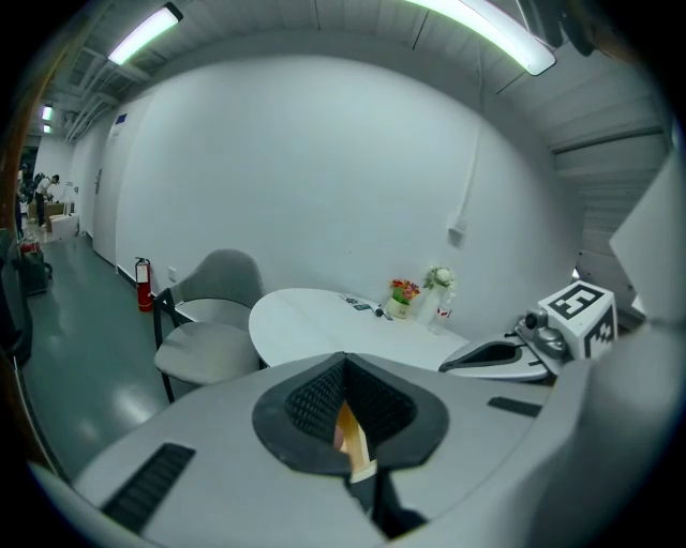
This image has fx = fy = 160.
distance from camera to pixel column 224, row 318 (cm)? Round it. about 93 cm
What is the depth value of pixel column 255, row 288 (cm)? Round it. about 79 cm
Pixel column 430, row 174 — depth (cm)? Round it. about 75 cm
